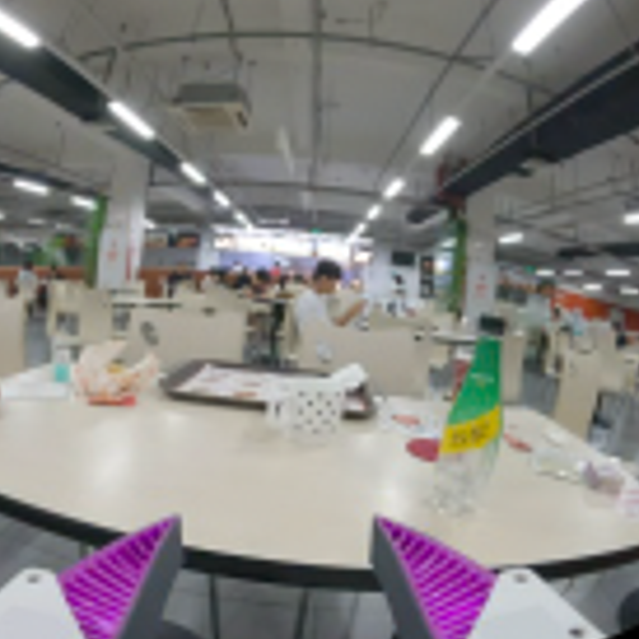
Could you tell me how far apart the person near (319, 310) and point (338, 450) really are? Answer in a sentence.
The real-world distance between the person near (319, 310) and point (338, 450) is approximately 2.50 m.
Find a small white patterned cup. Give the pixel, then the depth in meters.
(310, 408), 0.54 m
what's the real distance the pale jug-like vessel near (114, 370) to point (394, 249)
Answer in a sentence.
In the real scene, the pale jug-like vessel near (114, 370) and point (394, 249) are separated by 7.82 m, point to point.
